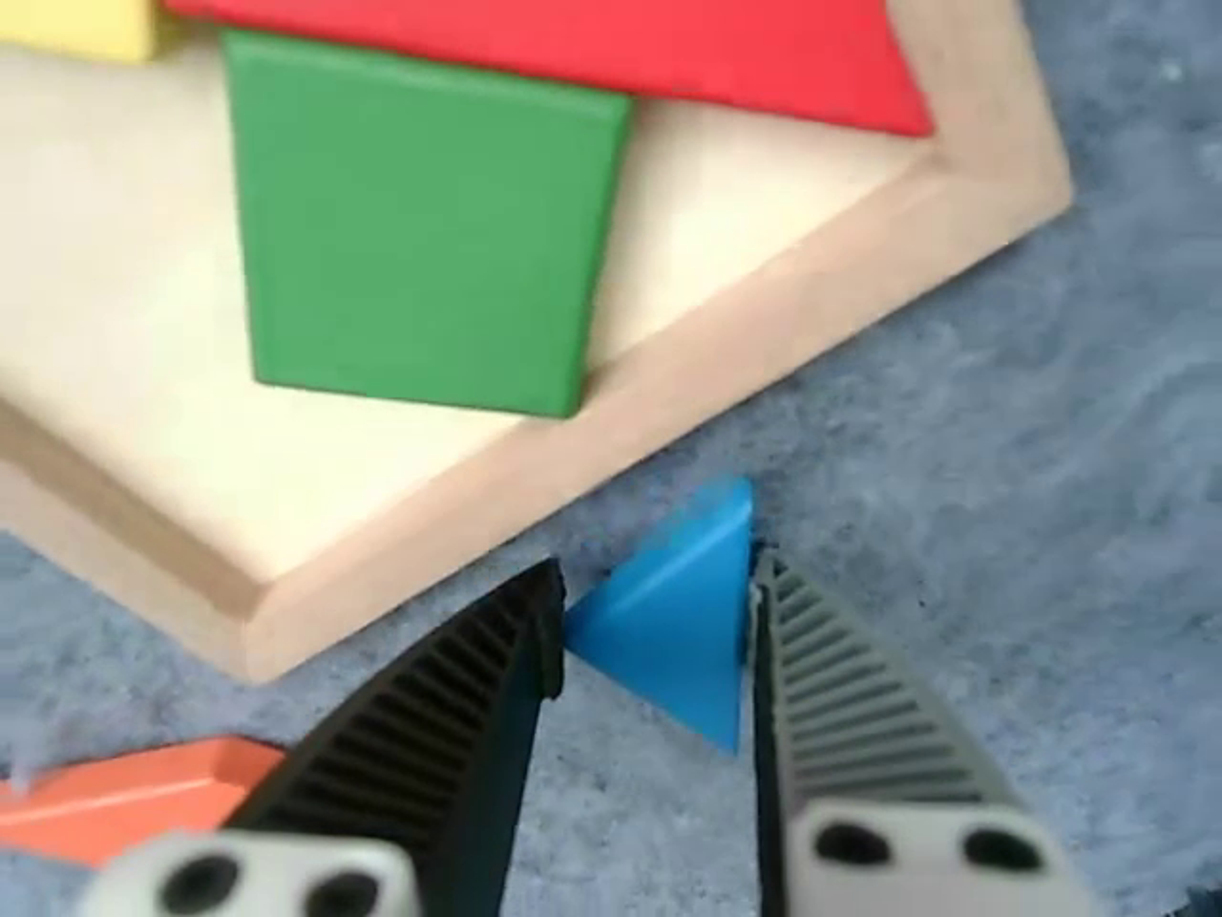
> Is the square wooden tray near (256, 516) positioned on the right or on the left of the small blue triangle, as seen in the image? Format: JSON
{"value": "left"}
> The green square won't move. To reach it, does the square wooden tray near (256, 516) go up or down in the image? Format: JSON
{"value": "up"}
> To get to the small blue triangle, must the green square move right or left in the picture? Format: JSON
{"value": "right"}
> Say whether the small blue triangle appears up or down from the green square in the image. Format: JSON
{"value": "down"}
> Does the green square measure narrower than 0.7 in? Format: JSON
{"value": false}
